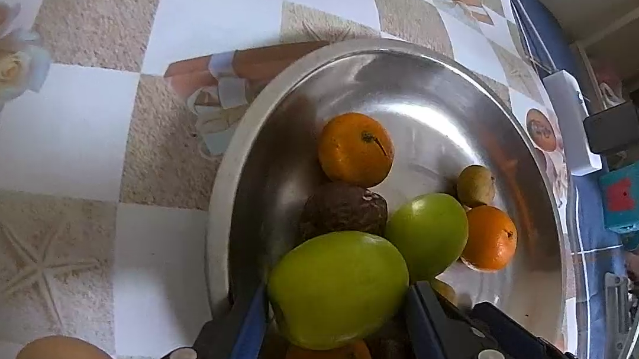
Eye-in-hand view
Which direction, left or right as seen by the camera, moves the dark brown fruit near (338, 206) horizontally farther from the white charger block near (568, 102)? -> left
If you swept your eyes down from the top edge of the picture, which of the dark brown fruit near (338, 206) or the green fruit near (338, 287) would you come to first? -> the dark brown fruit
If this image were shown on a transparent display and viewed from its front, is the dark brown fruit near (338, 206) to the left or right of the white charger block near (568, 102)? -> left
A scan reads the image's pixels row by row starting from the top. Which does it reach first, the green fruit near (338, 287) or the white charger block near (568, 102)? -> the white charger block
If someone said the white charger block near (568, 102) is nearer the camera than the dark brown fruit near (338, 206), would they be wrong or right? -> wrong
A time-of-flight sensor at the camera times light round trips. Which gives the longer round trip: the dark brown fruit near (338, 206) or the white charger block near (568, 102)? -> the white charger block
